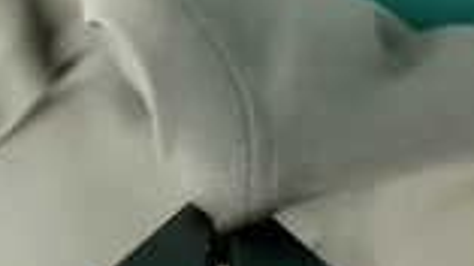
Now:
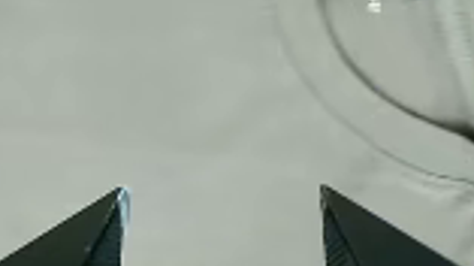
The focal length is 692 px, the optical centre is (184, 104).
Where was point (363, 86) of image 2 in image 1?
out of view
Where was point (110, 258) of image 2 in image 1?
on the gripper
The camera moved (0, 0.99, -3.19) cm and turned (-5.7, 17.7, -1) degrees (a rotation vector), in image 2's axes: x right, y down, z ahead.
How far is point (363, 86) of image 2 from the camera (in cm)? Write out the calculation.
In image 1: out of view, so can't triangulate
Depth by eye ≈ 33.8 cm
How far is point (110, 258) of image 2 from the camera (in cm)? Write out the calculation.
In image 1: it moves with the camera, so can't triangulate
Depth by eye ≈ 14.5 cm
